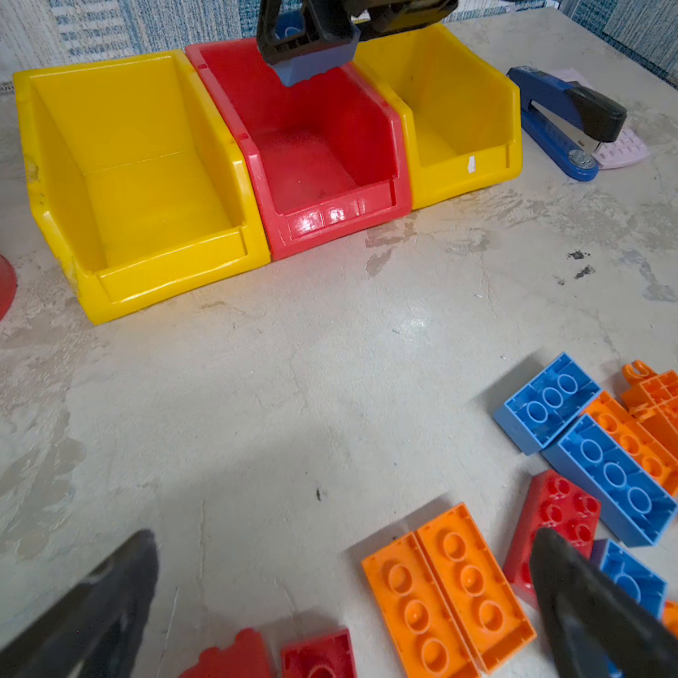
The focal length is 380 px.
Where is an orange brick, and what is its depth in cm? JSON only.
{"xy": [497, 629], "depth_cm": 18.8}
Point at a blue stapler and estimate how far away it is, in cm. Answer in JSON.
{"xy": [561, 104], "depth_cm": 38.7}
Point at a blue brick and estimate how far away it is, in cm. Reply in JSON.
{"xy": [550, 401], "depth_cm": 25.3}
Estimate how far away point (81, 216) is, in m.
0.269
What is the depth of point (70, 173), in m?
0.286
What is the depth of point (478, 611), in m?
0.190
